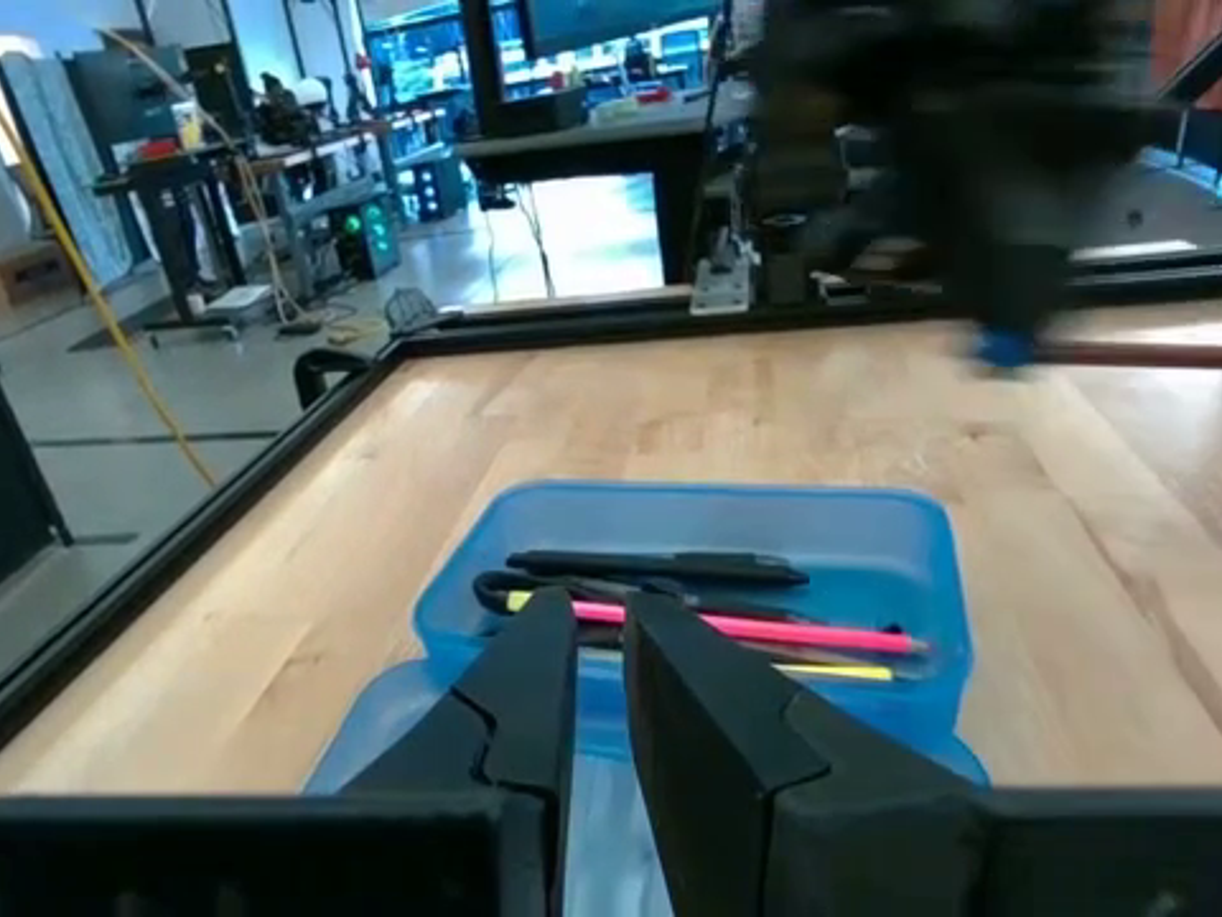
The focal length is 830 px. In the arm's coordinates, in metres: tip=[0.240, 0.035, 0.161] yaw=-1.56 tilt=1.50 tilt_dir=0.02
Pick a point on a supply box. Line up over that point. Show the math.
Supply box: pixel (912, 551)
Going straight down, the gripper lands: below the picture
Offset right in the picture ~ 0.152 m
Offset up in the picture ~ 0.238 m
Picture right, in the arm's axes = (cos(yaw), sin(yaw)) = (cos(-1.56), sin(-1.56)) = (0.011, -1.000)
Picture up, in the arm's axes = (-sin(yaw), cos(yaw)) = (1.000, 0.011)
Move = offset right * picture right + offset up * picture up = 0.152 * (0.011, -1.000) + 0.238 * (1.000, 0.011) = (0.240, -0.149) m
Target = tip + move = (0.240, 0.035) + (0.240, -0.149) = (0.480, -0.114) m
Length of the move = sqrt(0.240**2 + (-0.149)**2) = 0.282 m
Lined up to begin with (within 0.02 m)? 0.282 >= 0.02, so no
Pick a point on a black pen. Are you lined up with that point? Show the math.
Black pen: pixel (670, 566)
Going straight down, the gripper lands: below the picture
Offset right in the picture ~ 0.045 m
Offset up in the picture ~ 0.264 m
Picture right, in the arm's axes = (cos(yaw), sin(yaw)) = (cos(-1.56), sin(-1.56)) = (0.011, -1.000)
Picture up, in the arm's axes = (-sin(yaw), cos(yaw)) = (1.000, 0.011)
Move = offset right * picture right + offset up * picture up = 0.045 * (0.011, -1.000) + 0.264 * (1.000, 0.011) = (0.264, -0.042) m
Target = tip + move = (0.240, 0.035) + (0.264, -0.042) = (0.504, -0.007) m
Length of the move = sqrt(0.264**2 + (-0.042)**2) = 0.267 m
Lined up (within 0.02 m)? 0.267 >= 0.02, so no
